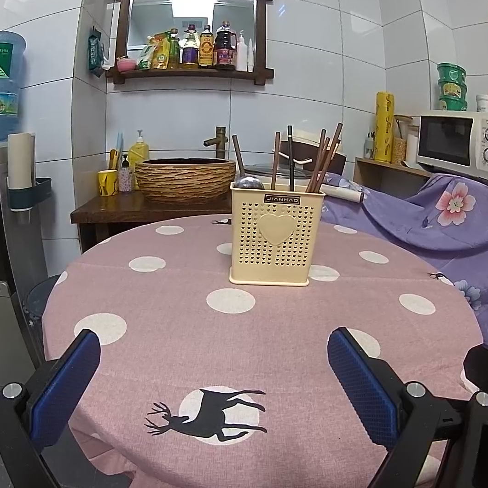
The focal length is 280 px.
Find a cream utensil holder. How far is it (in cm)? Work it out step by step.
Pixel: (275, 233)
Opposite edges: (233, 233), (316, 236)
Span in the image = sqrt((316 - 233)^2 + (236 - 233)^2) = 83 px
Real span: about 13.0 cm
Distance = focal length * real span / span in the image = 280 * 13.0 / 83 = 43.9 cm
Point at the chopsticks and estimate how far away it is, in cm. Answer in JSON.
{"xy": [324, 158], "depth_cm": 43.3}
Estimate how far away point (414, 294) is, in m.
0.41
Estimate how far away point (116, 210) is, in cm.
91.3
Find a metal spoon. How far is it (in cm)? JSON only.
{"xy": [249, 183], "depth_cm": 40.8}
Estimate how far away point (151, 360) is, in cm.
28.8
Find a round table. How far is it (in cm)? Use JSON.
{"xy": [167, 318], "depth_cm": 36.2}
